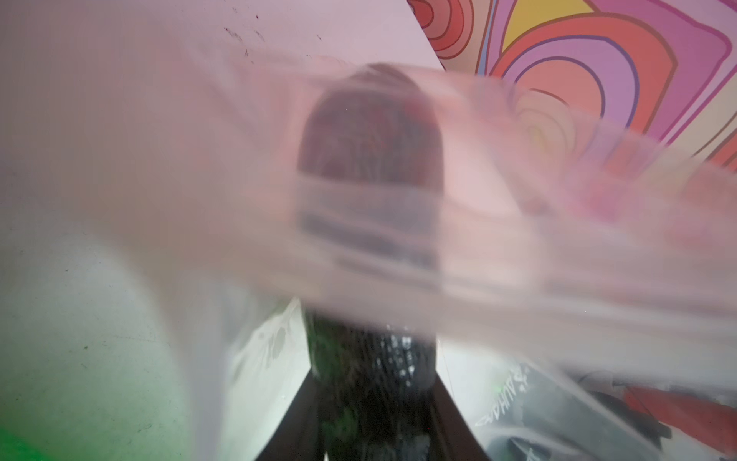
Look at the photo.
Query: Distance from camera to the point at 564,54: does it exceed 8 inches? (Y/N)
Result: Y
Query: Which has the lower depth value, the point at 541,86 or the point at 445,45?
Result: point at 541,86
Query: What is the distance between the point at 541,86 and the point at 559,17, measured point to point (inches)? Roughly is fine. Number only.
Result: 3
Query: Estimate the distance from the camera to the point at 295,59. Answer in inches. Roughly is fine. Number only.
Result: 12
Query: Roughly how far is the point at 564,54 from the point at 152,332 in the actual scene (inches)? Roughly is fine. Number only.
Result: 23
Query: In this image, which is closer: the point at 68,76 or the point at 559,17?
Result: point at 68,76
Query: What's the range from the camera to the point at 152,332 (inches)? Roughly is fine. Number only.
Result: 8
